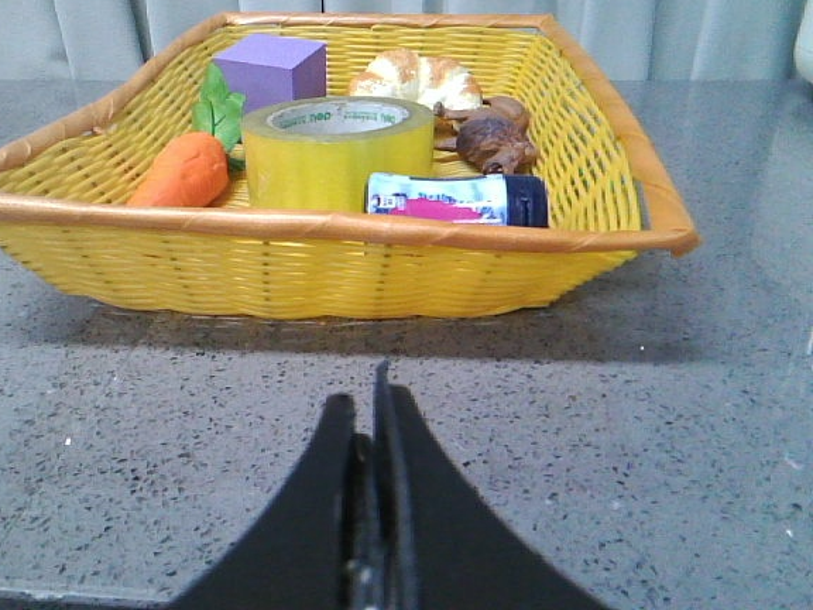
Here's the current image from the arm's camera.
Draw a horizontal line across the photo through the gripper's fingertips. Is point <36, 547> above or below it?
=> below
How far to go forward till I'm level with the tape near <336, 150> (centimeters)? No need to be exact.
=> 25 centimeters
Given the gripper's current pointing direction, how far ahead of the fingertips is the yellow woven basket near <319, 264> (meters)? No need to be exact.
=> 0.15 meters
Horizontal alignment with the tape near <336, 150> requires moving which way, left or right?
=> left
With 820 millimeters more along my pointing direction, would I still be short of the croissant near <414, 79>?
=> no
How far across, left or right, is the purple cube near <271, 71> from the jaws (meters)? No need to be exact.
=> 0.06 meters left
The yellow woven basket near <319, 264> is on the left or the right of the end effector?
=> left
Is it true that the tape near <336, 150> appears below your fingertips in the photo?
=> no
